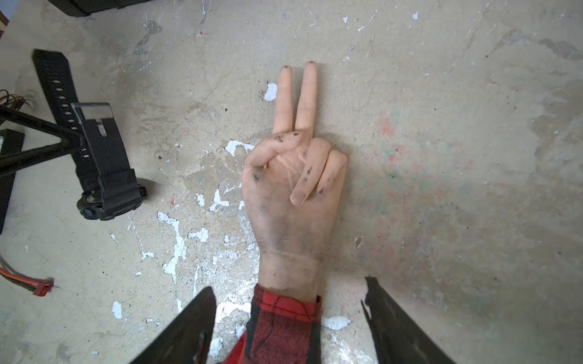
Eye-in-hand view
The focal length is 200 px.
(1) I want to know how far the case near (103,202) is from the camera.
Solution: 0.19m
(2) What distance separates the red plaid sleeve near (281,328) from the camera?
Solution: 0.13m
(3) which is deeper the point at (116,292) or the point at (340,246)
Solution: The point at (116,292)
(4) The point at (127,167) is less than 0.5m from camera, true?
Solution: Yes
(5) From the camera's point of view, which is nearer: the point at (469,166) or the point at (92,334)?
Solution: The point at (469,166)
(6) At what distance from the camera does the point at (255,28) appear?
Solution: 0.26m
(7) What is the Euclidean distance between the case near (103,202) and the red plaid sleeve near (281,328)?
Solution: 0.19m
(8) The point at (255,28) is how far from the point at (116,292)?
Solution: 0.33m
